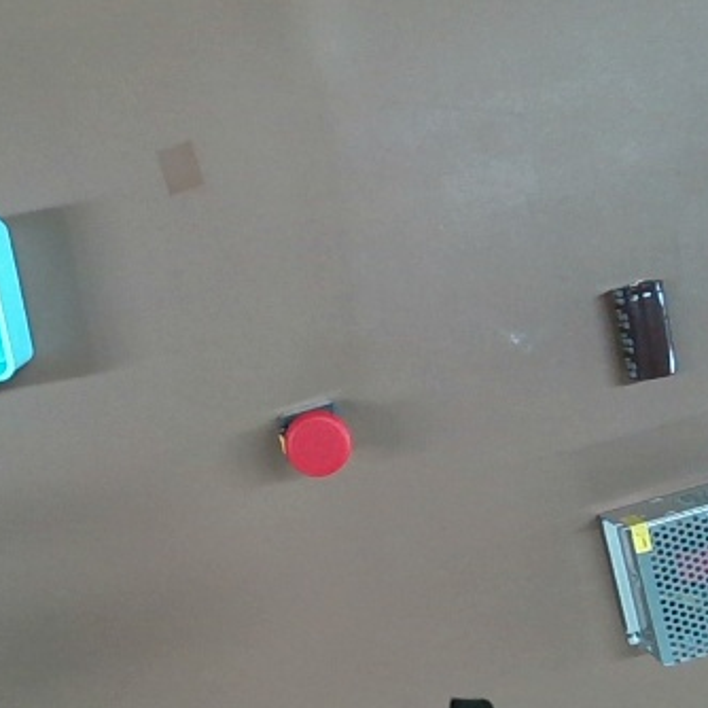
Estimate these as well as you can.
> The red button — how wide is it in reality (centimetres)? Answer in JSON.
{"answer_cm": 4.1}
> Depth to the red button, please. [centimetres] Answer in JSON.
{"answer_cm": 47.8}
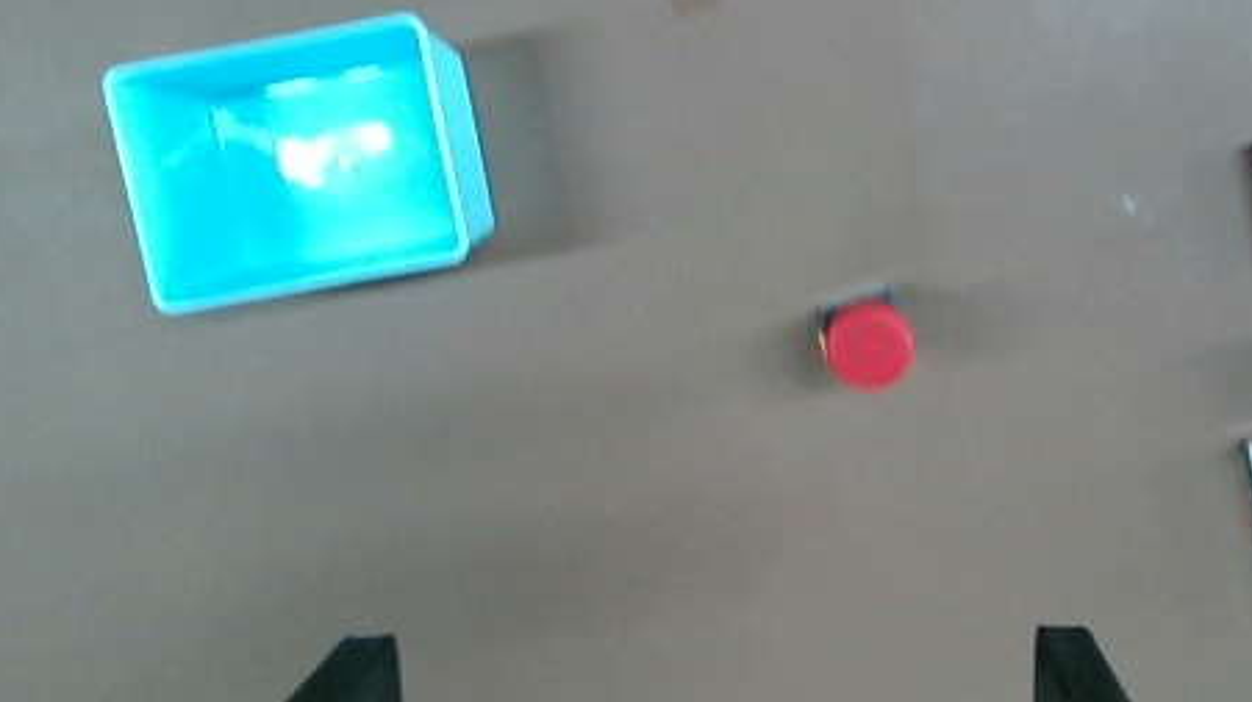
> Depth to the cyan bin, please. [centimetres] Answer in JSON.
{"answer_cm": 54.2}
